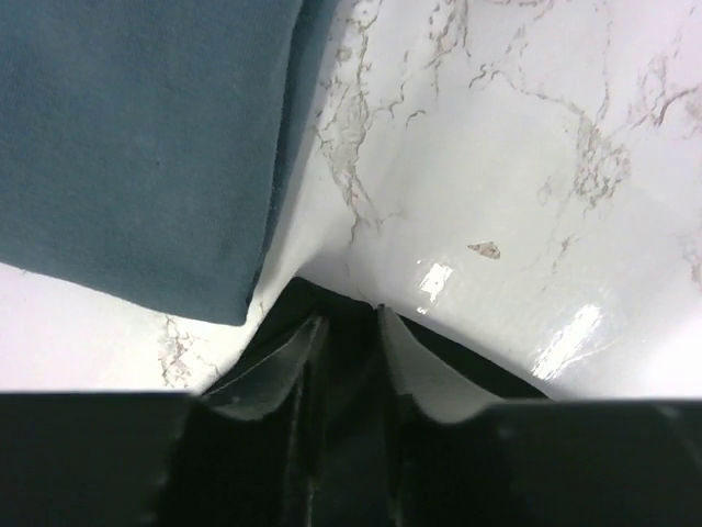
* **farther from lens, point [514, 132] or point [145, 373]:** point [145, 373]
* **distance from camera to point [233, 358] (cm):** 16.4
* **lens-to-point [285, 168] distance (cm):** 12.4
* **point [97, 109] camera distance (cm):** 10.7
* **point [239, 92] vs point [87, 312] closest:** point [239, 92]
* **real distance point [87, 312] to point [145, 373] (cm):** 3.2
